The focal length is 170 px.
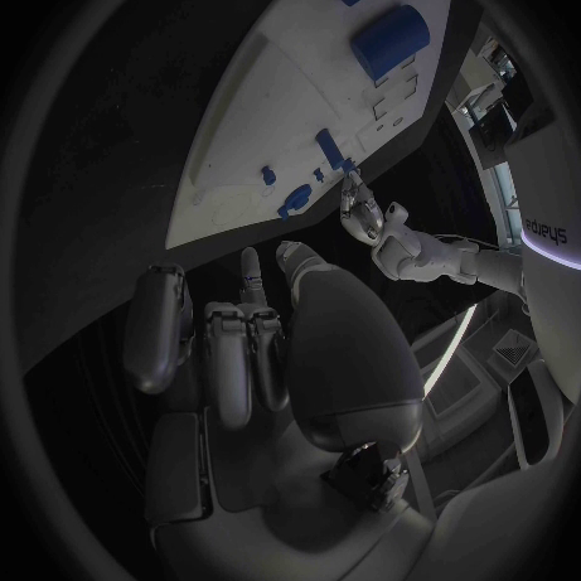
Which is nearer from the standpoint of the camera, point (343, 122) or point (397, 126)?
point (343, 122)

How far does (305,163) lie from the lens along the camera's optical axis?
200mm

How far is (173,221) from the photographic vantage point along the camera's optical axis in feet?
0.515

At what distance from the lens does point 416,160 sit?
34.74 inches

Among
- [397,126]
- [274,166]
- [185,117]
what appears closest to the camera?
[185,117]

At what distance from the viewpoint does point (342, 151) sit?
0.238 m

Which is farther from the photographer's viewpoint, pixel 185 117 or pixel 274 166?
pixel 274 166

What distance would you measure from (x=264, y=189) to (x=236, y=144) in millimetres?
123

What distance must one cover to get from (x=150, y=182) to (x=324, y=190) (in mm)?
396

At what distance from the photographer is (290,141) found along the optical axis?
5.70 inches

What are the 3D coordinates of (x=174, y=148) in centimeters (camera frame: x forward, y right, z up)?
(9.4, -9.0, 8.8)

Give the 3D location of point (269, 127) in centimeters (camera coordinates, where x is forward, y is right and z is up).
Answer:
(11.4, -1.8, 10.7)

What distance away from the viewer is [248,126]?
101mm

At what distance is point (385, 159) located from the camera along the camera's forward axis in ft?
1.422

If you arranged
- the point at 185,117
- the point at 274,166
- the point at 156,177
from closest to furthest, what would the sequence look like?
the point at 185,117 → the point at 156,177 → the point at 274,166

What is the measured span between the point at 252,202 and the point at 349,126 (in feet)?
0.562

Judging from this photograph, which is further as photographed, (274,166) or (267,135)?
(274,166)

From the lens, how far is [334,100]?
12.8cm

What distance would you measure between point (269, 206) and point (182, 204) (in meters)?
0.175

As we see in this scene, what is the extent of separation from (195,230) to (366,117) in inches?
10.89

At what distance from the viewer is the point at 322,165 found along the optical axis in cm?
26.5

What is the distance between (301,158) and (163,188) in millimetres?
158

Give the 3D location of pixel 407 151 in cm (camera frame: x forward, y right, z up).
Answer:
(47.2, 45.1, 42.6)
